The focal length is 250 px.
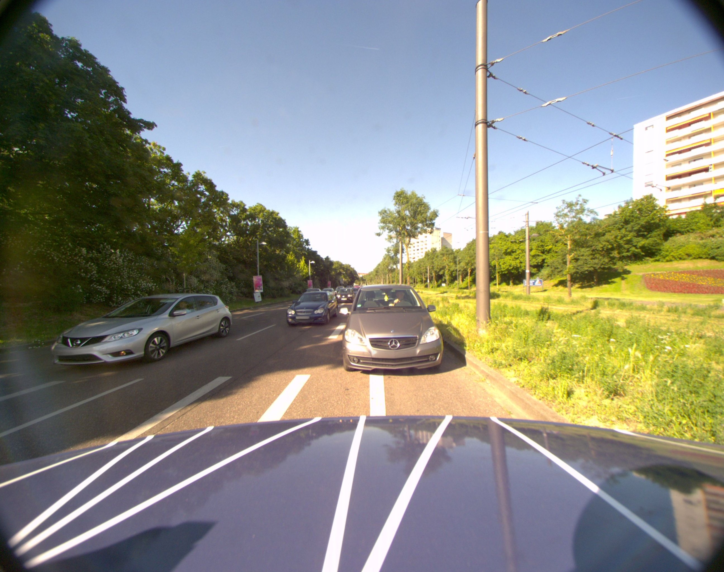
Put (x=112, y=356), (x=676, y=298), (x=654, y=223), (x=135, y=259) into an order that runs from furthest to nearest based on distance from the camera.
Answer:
(x=654, y=223), (x=676, y=298), (x=135, y=259), (x=112, y=356)

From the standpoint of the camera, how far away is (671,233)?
36659 millimetres

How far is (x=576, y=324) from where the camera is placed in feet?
24.7

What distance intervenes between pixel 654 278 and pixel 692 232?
13.0 metres

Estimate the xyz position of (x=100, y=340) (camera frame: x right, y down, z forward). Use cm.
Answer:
(-525, 103, 508)

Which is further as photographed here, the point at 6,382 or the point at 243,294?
the point at 243,294

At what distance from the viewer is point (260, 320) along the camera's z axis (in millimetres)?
13605

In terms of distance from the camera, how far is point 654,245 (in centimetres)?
3446

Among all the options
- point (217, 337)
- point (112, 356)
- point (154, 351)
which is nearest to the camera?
point (112, 356)

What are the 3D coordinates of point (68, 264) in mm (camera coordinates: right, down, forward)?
(-15379, -1261, 13272)

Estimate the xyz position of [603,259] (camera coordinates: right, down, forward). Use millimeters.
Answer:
(29689, -3583, 31449)

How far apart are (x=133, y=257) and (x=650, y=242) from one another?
57144mm

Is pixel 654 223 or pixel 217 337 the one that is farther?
pixel 654 223

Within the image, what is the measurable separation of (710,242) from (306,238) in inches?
2433

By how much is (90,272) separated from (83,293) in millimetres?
1287

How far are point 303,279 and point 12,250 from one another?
3980cm

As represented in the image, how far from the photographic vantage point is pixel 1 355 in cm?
714

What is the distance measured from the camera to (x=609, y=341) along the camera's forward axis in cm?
531

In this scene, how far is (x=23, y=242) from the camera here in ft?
39.5

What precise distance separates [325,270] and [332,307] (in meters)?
48.9

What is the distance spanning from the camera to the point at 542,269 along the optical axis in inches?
1848

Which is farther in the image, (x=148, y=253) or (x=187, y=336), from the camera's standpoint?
(x=148, y=253)

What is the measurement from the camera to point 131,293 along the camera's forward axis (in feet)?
47.5
